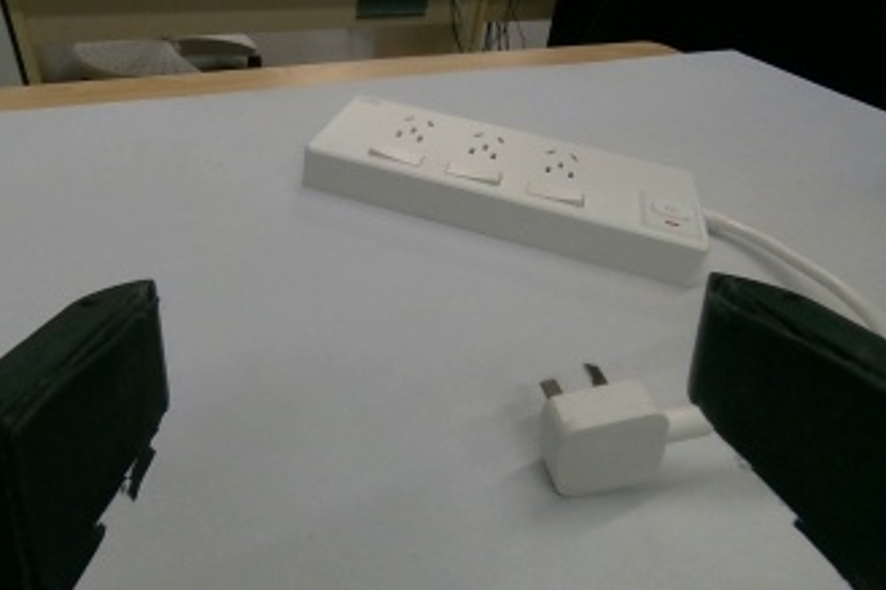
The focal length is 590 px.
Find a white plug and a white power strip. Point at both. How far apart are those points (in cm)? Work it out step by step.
White plug: pixel (609, 435), depth ≈ 18.1 cm
White power strip: pixel (601, 206), depth ≈ 30.1 cm
Difference across the image ≈ 9.5 cm
Depth difference = 30.1 − 18.1 = 12.0 cm
Total distance = √(difference across the image² + depth difference²) = √(9.5² + 12.0²) = 15.3 cm
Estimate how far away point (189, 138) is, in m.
0.369
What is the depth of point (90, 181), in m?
0.321
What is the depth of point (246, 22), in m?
1.450
